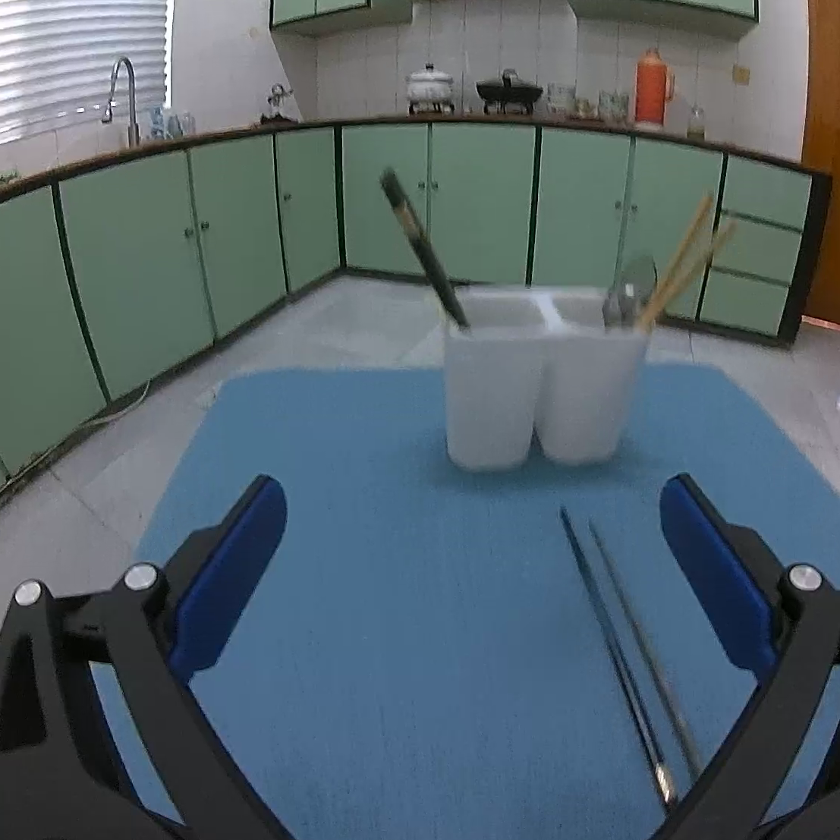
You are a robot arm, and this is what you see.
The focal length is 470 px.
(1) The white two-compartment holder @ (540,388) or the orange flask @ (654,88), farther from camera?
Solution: The orange flask.
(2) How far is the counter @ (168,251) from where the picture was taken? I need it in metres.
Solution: About 1.224 metres.
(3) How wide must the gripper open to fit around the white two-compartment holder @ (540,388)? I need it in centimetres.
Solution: About 14.1 centimetres.
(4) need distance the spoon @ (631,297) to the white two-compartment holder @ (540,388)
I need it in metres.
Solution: About 0.105 metres.
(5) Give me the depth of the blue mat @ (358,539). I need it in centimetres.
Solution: About 29.2 centimetres.
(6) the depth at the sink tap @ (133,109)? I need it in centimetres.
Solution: About 122.2 centimetres.
